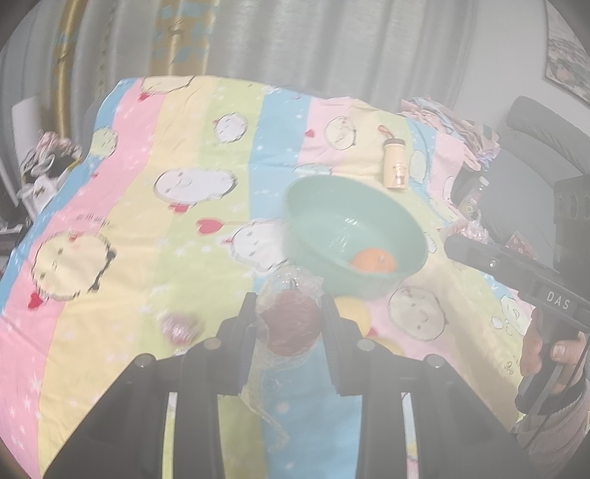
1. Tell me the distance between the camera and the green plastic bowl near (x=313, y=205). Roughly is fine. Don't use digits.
Thirty-seven centimetres
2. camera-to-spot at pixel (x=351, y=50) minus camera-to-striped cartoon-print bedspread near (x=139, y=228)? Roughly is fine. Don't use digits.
Forty-eight centimetres
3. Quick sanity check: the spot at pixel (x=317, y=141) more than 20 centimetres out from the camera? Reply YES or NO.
YES
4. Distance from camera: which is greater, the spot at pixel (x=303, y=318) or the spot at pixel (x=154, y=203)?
The spot at pixel (x=154, y=203)
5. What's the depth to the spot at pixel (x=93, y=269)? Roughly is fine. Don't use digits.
Twenty-two centimetres
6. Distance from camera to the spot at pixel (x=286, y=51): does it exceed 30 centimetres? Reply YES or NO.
YES
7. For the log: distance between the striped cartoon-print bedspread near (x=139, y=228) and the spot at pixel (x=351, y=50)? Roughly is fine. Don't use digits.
One hundred eight centimetres
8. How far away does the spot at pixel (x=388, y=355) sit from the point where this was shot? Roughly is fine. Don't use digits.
Seven centimetres
